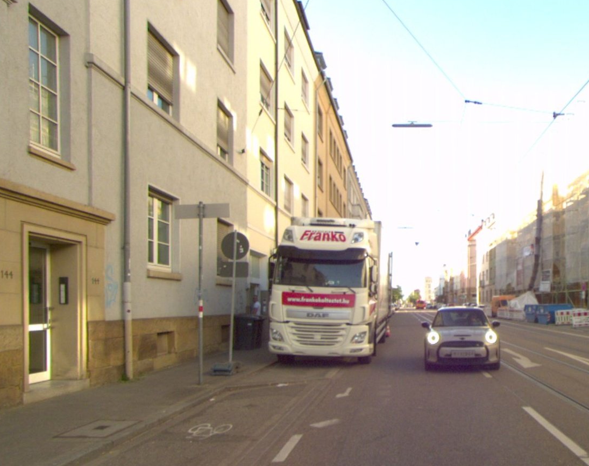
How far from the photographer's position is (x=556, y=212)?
38651 millimetres

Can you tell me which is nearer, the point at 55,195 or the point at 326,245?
the point at 55,195

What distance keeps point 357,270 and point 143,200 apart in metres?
4.63

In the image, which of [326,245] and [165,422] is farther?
[326,245]

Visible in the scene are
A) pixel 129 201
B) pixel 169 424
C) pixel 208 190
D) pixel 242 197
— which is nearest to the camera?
pixel 169 424

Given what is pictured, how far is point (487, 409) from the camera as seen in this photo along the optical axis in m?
6.76

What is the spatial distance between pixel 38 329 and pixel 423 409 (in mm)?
6228

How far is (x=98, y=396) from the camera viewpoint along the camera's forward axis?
9.04 meters

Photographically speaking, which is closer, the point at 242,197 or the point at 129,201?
the point at 129,201

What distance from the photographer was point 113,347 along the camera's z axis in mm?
9775

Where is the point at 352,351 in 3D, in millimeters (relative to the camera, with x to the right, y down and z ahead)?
(1425, 2751, 11265)

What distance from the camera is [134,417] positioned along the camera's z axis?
7368 mm

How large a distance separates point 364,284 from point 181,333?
4.41 m

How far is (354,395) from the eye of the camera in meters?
8.57

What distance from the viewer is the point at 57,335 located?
8941mm

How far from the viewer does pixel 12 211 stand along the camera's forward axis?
7901 mm

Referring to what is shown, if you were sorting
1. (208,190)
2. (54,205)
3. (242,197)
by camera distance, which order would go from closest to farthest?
(54,205) → (208,190) → (242,197)

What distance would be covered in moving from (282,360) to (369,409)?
5.34 m

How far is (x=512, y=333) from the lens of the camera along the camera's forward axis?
918 inches

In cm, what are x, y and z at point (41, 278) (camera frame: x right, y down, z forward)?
(-376, 81, 906)

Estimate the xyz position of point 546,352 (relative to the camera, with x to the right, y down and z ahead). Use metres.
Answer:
(8.01, 3.69, 13.85)

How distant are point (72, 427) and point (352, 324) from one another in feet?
19.9

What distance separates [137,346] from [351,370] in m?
4.72
